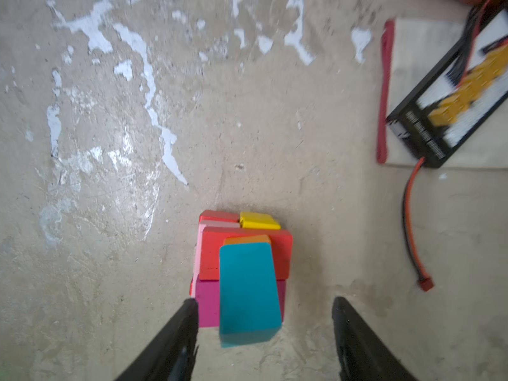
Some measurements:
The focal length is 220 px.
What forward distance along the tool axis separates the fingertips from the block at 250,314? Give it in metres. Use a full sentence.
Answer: Projected onto the approach axis, the distance from the fingertips to the block at 250,314 comes to 0.006 metres.
